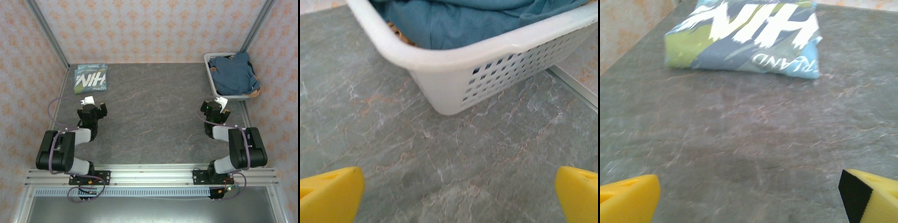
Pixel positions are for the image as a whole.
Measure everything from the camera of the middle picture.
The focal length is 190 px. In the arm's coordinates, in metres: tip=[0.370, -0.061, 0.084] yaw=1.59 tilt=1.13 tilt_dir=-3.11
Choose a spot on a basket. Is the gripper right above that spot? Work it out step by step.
Basket: at (447, 51)
Where the gripper would land: (462, 206)
Offset right in the picture ≈ -0.005 m
Offset up in the picture ≈ 0.048 m
Picture right, in the arm's axes = (cos(yaw), sin(yaw)) = (cos(1.59), sin(1.59)) = (-0.019, 1.000)
Picture up, in the arm's axes = (-sin(yaw), cos(yaw)) = (-1.000, -0.019)
Move = offset right × picture right + offset up × picture up = -0.005 × (-0.019, 1.000) + 0.048 × (-1.000, -0.019) = (-0.048, -0.006) m
New position = tip + move = (0.370, -0.061) + (-0.048, -0.006) = (0.322, -0.067) m
Length of the move = √((-0.048)² + (-0.006)²) = 0.048 m
Lined up (within 0.02 m)? 0.048 ≥ 0.02, so no
